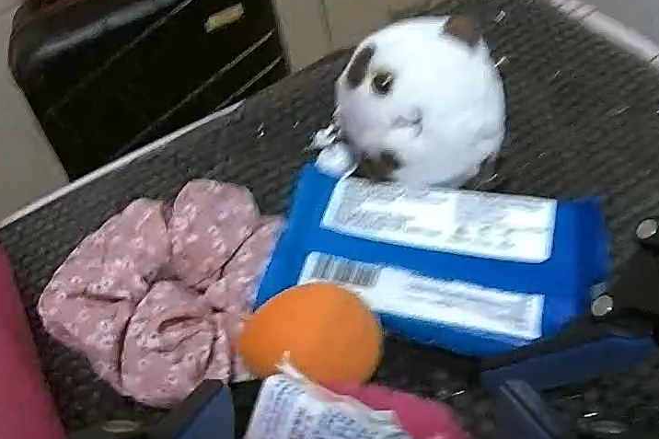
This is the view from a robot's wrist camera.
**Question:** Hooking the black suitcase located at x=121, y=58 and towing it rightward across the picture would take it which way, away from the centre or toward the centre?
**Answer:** Toward the centre

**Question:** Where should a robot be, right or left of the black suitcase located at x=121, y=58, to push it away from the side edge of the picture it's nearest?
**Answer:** Left

